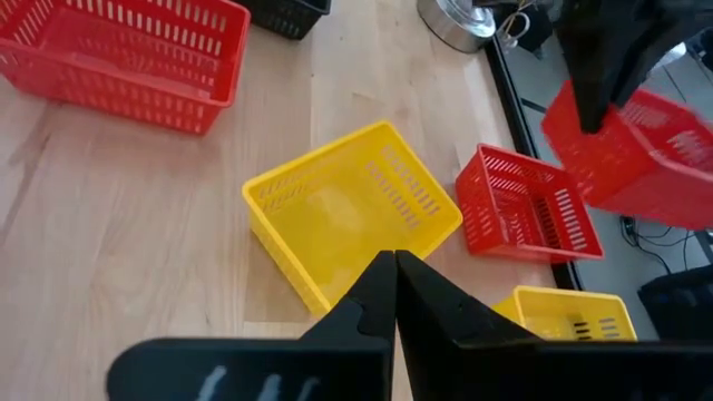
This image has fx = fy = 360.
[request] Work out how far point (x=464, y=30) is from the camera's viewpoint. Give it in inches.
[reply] Around 20.7 in.
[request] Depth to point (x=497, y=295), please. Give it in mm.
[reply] Around 370 mm.
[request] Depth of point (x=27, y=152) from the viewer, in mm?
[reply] Around 233 mm.
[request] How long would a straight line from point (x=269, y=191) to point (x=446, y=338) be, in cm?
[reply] Around 21.3 cm.
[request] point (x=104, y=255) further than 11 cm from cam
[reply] Yes.
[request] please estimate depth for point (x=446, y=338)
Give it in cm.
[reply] Around 6.0 cm.
